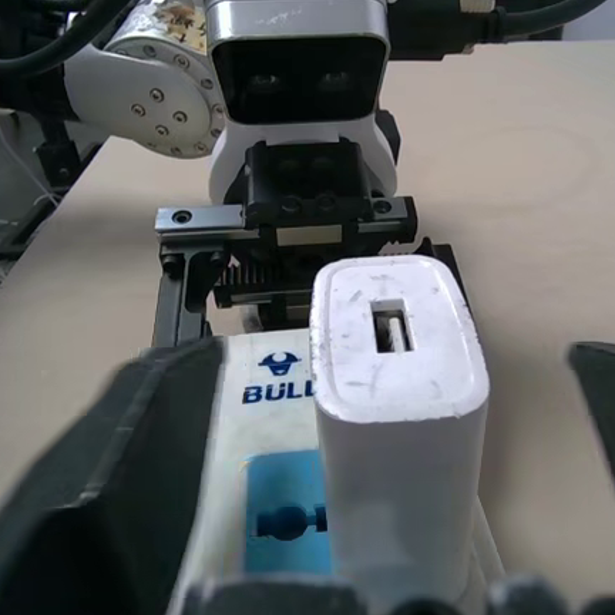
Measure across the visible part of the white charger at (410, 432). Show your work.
Physical size ≈ 2.6 cm
Opposite edges: (320, 441), (484, 426)
Apparent size = sqrt((484 - 320)^2 + (441 - 426)^2) = 165 px
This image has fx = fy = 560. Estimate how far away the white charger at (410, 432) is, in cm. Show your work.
Depth = focal length * physical size / apparent size = 560 * 2.6 / 165 = 8.8 cm
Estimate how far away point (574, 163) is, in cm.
37.5
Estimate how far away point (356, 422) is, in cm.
8.2
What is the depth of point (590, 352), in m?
0.099
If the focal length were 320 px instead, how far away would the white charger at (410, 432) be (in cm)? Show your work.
Depth = focal length * physical size / apparent size = 320 * 2.6 / 165 = 5.0 cm
